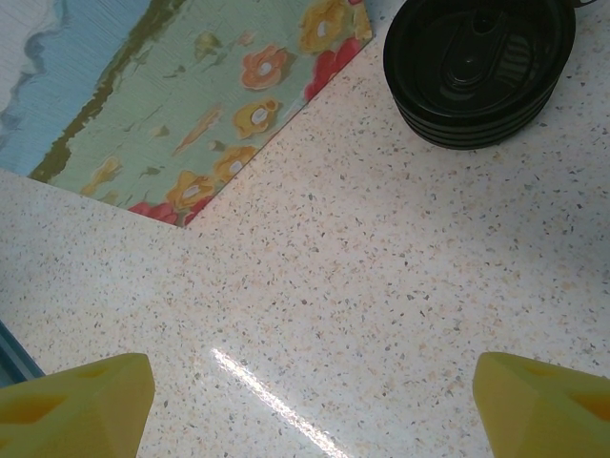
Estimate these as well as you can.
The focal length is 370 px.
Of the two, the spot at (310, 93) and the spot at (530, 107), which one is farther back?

spot at (310, 93)

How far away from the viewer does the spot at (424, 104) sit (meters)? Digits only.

0.200

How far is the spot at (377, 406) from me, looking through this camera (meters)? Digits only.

0.226

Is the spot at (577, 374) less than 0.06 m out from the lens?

no

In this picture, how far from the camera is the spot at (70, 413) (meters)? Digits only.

0.063

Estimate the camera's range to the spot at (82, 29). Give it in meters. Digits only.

0.154

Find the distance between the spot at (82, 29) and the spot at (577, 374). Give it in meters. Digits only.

0.204

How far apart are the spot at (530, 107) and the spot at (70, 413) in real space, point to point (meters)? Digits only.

0.215

